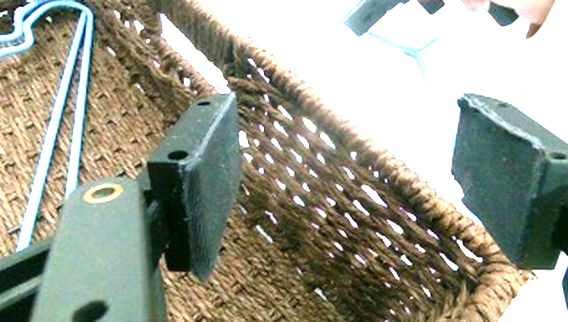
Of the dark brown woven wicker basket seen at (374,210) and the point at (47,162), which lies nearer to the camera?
The dark brown woven wicker basket seen at (374,210).

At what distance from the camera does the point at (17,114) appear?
27.8 cm.

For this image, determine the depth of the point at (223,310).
21.3 cm.

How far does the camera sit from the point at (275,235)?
23.8 cm.

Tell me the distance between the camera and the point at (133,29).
26.7 cm.

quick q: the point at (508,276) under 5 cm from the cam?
No.

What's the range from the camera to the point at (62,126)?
27.5 cm.

